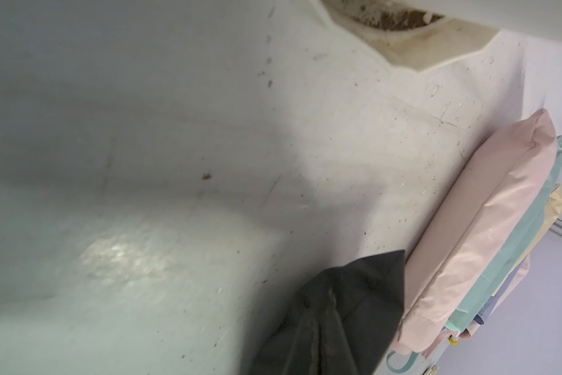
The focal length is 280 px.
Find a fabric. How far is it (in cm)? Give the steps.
Position in the image: (495, 190)
Edge pixels: (398, 330), (547, 113)
Apparent size = sqrt((547 - 398)^2 + (330 - 113)^2) = 263 px
True size: about 16.2 cm
Depth = focal length * true size / apparent size = 280 * 16.2 / 263 = 17.2 cm
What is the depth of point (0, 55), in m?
0.05
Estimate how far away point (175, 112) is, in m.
0.07
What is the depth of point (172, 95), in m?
0.07
